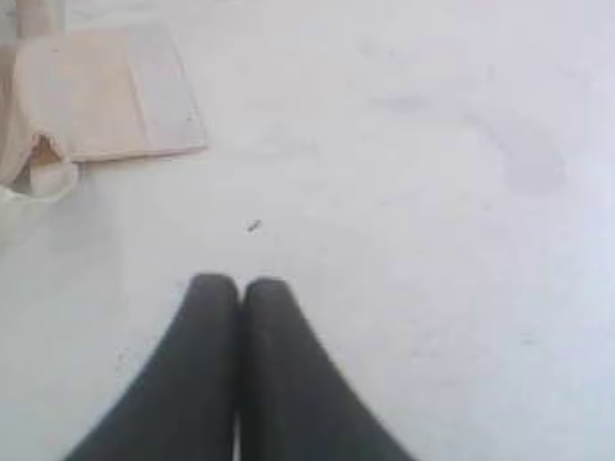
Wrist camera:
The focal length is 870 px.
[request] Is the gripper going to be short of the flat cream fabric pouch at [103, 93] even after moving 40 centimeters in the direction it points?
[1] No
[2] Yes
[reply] [1]
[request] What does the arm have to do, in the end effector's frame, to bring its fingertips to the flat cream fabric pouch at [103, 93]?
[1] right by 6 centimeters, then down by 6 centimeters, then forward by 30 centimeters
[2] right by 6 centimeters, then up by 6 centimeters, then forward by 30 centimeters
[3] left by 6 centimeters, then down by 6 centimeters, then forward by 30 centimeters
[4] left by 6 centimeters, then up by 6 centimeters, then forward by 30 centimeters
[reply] [3]
